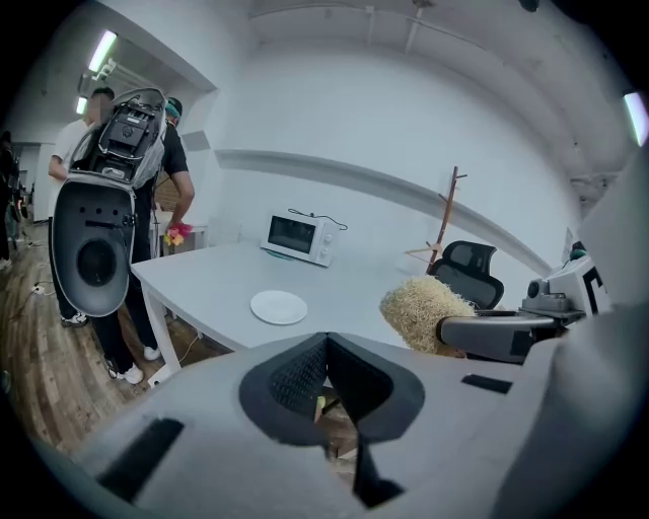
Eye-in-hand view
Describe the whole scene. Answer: A wide-angle view shows a white room with a wooden floor and a white table holding a microwave and a round plate. On the left, people stand near a large grey machine, and on the right there is a black chair, a wooden coat stand and a shaggy cream-coloured item on a grey arm-like part. Pale gripper parts with dark pads fill the bottom of the view.
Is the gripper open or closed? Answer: It looks slightly open.
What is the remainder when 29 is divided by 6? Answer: The remainder is 5.
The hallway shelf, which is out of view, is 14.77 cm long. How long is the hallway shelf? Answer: 14.77 cm
depth of the point at <433, 249>
No need to be exact. Spell it out. Answer: One hundred centimetres
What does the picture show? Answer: It shows a fisheye view of a white room with a table, a microwave, a plate, some people and robotic equipment.
